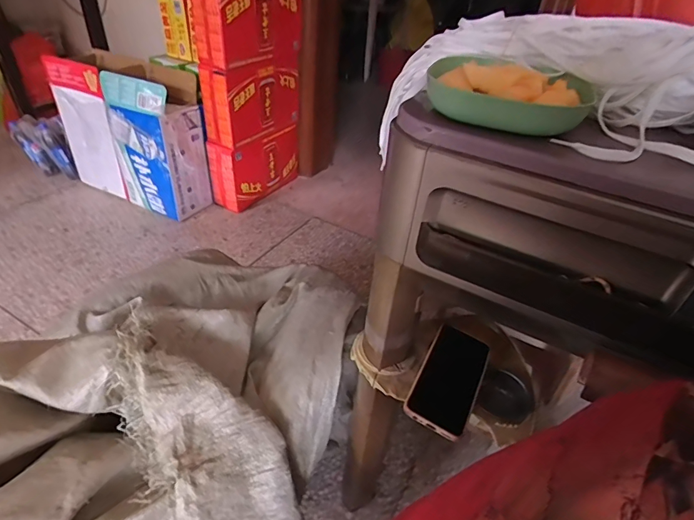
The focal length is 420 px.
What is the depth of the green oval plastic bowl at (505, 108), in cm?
38.1
